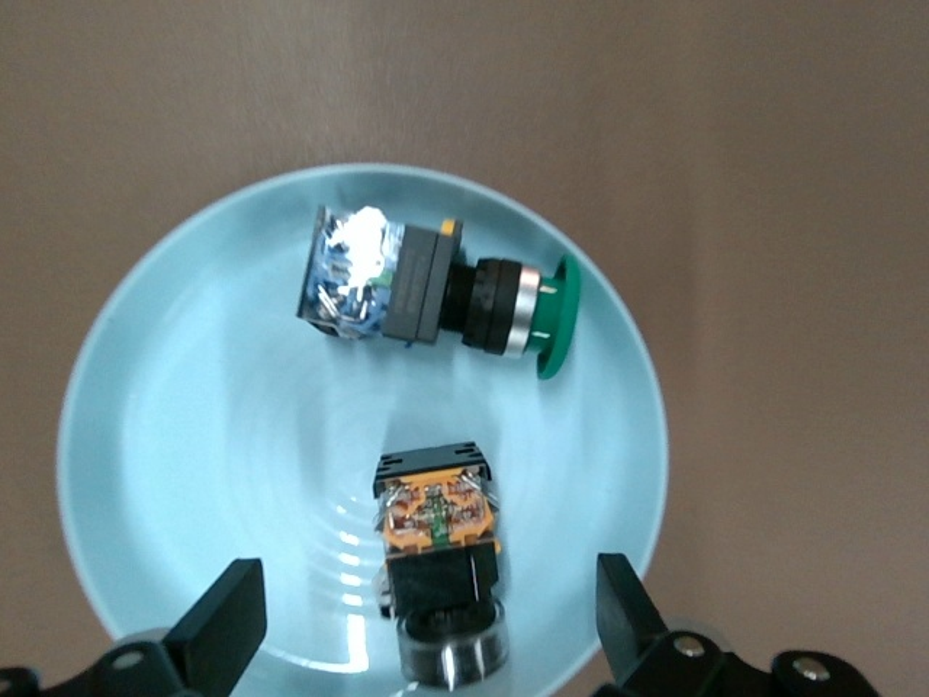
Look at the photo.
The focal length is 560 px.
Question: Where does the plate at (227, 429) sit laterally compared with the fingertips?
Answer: Left: 6.9 cm.

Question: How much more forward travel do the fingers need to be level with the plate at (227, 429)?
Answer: 2.3 cm.

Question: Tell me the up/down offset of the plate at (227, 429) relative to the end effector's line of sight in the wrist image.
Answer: Up: 3.6 cm.

